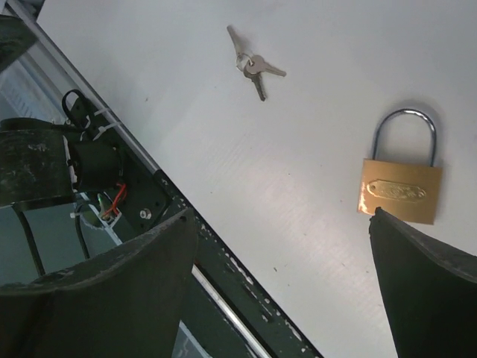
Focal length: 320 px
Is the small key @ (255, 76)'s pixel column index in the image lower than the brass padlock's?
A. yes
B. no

A

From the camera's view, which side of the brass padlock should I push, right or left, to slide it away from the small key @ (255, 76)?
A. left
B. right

A

